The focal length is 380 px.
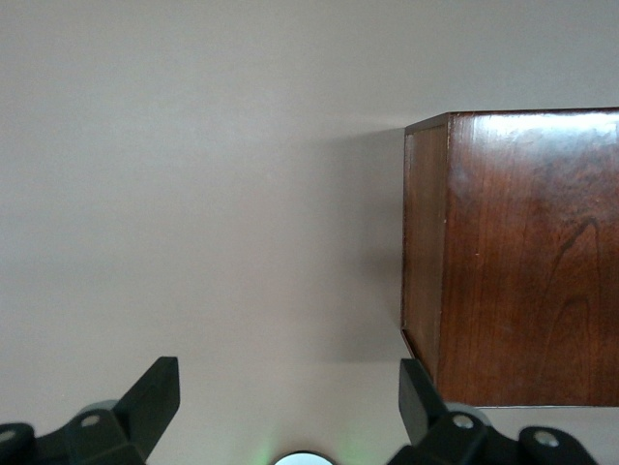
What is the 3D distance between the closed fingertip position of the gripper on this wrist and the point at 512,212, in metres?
0.338

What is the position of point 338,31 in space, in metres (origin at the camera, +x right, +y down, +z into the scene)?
(0.040, -0.310, 0.564)

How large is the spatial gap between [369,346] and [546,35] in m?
0.566

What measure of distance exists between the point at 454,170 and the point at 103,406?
1.217 feet

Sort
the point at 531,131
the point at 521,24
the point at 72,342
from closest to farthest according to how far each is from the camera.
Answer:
1. the point at 531,131
2. the point at 521,24
3. the point at 72,342

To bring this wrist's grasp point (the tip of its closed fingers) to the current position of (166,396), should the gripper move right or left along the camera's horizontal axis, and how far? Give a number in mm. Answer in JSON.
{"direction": "left", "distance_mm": 44}

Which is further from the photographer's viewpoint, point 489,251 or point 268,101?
point 268,101

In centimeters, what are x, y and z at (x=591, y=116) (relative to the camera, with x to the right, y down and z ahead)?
(28.5, -12.3, 38.0)

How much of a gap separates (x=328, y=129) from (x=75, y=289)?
1.707 feet

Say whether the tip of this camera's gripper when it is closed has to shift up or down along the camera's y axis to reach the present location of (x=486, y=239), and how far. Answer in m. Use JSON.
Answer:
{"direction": "up", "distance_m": 0.059}

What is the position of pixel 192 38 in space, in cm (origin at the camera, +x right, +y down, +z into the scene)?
(-18.4, -30.5, 57.2)

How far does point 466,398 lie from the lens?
1.464 ft

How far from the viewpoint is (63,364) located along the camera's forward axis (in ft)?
2.260

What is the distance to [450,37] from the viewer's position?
0.562 meters

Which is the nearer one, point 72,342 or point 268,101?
point 268,101

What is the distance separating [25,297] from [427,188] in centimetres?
70.6

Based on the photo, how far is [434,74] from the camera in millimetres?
572

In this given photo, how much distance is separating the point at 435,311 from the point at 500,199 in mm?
148

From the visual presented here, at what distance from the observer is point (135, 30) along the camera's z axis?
572 millimetres

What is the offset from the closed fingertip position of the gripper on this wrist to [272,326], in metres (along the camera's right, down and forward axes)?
(-0.061, 0.097, 0.500)

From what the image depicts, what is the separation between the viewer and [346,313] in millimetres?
655

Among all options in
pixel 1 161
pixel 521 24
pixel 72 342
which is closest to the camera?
pixel 521 24

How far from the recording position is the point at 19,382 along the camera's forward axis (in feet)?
2.290

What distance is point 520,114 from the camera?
382mm

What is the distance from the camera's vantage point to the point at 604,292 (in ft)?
1.365

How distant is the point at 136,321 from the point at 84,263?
13.4 centimetres

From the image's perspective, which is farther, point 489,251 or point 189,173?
point 189,173
